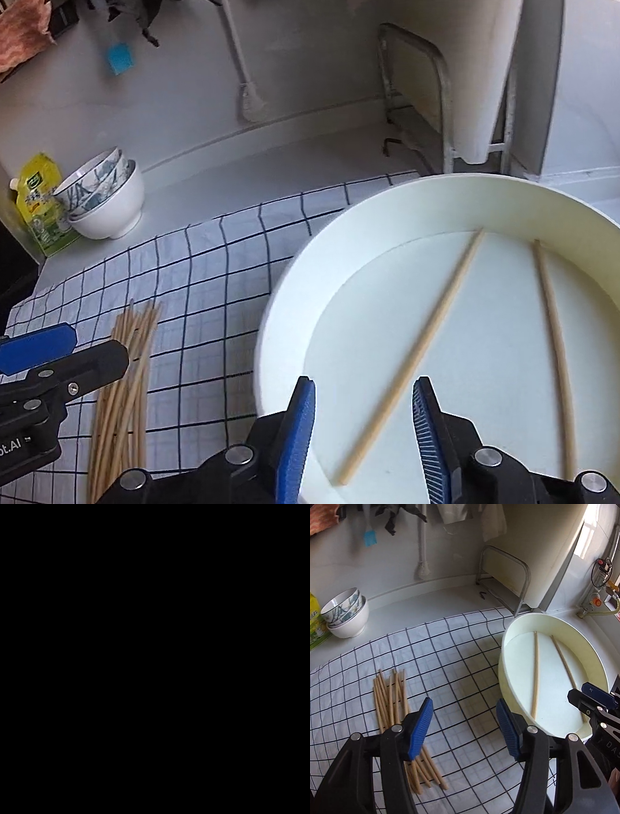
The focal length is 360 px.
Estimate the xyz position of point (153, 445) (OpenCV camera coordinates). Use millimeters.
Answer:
(-143, 160, 255)

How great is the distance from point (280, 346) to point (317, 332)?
0.167 feet

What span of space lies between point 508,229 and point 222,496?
0.296 meters

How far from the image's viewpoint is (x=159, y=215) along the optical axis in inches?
19.74

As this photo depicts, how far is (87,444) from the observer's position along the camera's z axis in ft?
0.880

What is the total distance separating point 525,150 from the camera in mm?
312

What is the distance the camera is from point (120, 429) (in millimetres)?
259

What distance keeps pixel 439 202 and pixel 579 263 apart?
133 millimetres

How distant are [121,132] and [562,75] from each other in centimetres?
57.2

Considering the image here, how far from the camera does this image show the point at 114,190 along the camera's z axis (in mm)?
432

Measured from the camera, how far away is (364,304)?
269 millimetres

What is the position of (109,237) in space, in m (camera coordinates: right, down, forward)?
(-0.325, -0.035, 0.508)

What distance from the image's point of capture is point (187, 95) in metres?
0.468

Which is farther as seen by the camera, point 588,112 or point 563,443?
point 588,112

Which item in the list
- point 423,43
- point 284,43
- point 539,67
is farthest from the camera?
point 284,43

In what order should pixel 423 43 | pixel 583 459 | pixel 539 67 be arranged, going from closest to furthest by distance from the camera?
pixel 583 459
pixel 539 67
pixel 423 43

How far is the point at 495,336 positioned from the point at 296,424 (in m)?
0.192

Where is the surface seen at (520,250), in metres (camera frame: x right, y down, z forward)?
(0.178, -0.006, 0.264)

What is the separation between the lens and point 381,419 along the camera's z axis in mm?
202

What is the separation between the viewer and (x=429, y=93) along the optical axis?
32.8cm

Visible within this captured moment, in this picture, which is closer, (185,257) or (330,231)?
(330,231)

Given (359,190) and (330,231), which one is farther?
(359,190)

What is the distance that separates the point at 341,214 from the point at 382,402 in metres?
0.137
